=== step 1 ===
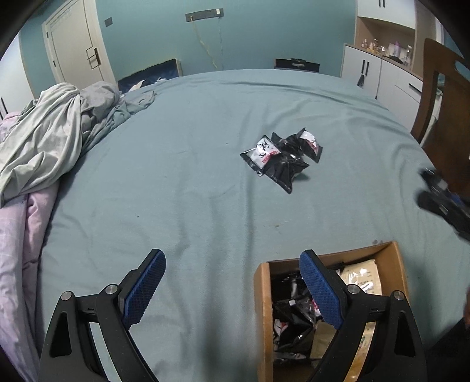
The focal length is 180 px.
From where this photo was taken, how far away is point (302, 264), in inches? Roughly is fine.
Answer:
4
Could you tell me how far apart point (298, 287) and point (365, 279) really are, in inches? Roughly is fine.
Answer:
3
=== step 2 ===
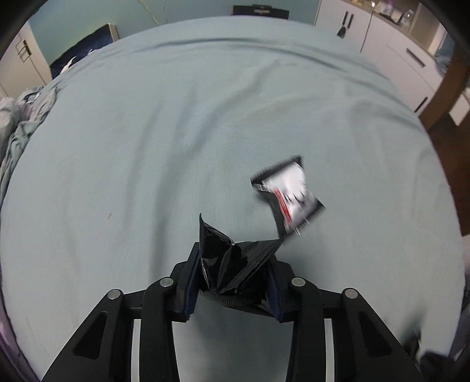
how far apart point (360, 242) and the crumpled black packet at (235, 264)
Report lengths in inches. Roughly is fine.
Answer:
6
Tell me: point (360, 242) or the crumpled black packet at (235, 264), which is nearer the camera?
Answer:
crumpled black packet at (235, 264)
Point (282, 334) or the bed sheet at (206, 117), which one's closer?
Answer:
point (282, 334)
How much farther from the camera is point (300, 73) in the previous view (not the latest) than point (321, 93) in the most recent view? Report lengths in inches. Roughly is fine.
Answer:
18
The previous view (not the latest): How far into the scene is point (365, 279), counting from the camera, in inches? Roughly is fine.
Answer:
6
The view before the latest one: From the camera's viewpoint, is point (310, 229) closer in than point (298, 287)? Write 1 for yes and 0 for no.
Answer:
0
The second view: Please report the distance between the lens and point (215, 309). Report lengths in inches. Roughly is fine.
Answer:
6
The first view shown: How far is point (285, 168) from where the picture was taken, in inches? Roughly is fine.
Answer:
11
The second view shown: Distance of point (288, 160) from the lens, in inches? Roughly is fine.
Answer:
7
